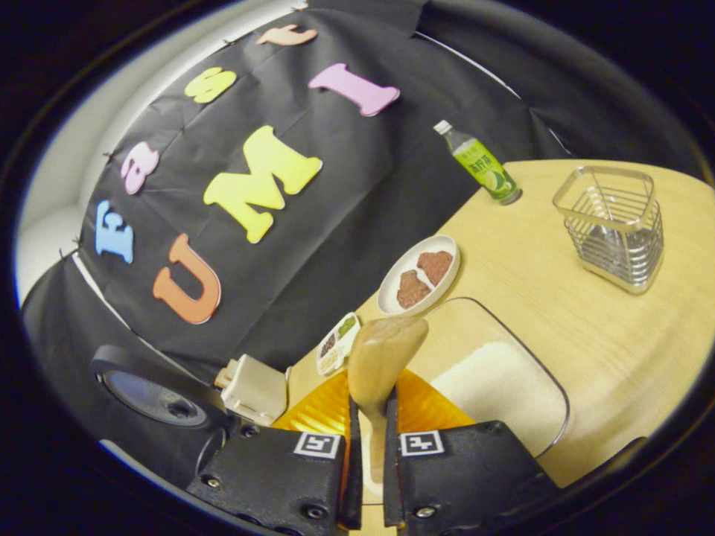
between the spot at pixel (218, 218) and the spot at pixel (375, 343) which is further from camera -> the spot at pixel (218, 218)
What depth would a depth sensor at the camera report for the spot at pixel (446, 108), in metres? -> ~0.561 meters
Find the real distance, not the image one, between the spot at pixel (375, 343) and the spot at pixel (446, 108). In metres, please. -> ~0.829 meters
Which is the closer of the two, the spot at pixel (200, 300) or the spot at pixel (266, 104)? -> the spot at pixel (266, 104)
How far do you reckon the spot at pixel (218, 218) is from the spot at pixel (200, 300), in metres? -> ~0.327 meters
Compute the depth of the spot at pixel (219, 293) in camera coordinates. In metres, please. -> ~0.705 meters
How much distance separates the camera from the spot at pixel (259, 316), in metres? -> ~0.729 meters
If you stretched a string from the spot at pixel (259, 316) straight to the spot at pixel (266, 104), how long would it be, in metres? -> ~0.816 meters
